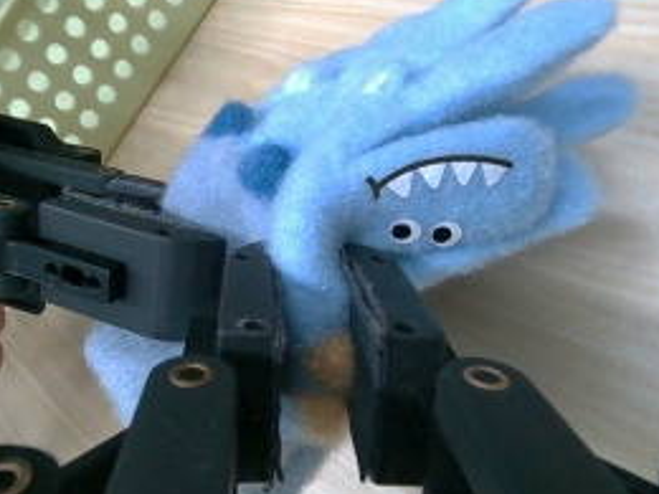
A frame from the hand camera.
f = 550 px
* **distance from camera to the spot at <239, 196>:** 0.103 meters.
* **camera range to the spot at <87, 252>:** 0.107 meters.
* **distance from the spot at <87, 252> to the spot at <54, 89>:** 0.166 meters.
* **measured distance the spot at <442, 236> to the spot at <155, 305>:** 0.054 meters.
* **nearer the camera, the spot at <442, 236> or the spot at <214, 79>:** The spot at <442, 236>.
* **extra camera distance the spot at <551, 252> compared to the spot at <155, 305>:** 0.056 meters.
